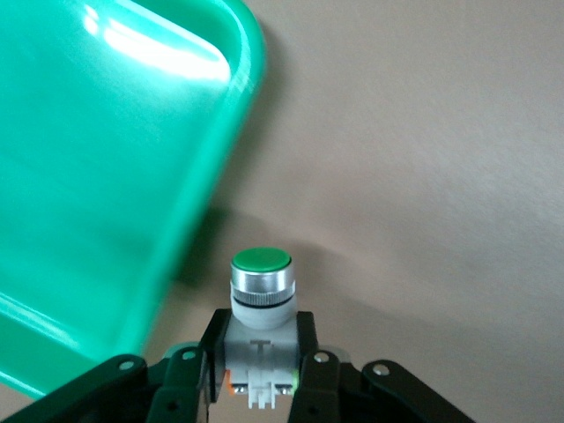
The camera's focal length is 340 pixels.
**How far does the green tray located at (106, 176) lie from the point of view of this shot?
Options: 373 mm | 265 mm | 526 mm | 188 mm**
188 mm

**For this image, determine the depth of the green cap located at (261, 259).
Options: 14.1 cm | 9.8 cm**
14.1 cm

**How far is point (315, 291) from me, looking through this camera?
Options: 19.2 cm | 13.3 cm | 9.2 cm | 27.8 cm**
19.2 cm

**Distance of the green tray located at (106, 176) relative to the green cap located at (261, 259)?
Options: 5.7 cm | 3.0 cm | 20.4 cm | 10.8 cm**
10.8 cm

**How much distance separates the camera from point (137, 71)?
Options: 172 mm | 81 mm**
172 mm

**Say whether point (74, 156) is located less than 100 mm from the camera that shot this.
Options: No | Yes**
No

